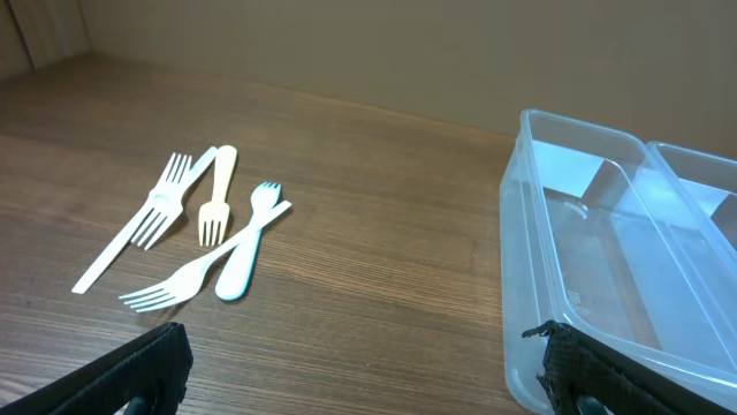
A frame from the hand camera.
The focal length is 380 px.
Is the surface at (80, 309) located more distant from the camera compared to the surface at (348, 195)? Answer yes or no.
No
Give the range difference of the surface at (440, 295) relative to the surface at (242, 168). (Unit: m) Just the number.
-0.099
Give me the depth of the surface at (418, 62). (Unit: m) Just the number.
0.562
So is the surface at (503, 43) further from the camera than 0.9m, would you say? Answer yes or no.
No
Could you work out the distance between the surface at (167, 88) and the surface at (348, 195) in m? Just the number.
0.349
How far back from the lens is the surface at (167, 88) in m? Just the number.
0.548
